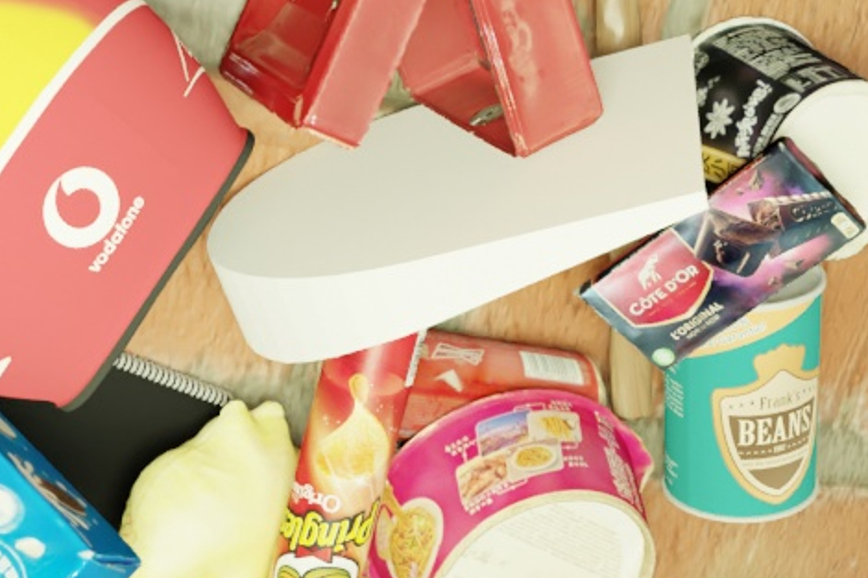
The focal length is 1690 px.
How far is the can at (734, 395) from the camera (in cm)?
105.6
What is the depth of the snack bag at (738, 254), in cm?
95.2
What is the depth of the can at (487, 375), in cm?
99.7
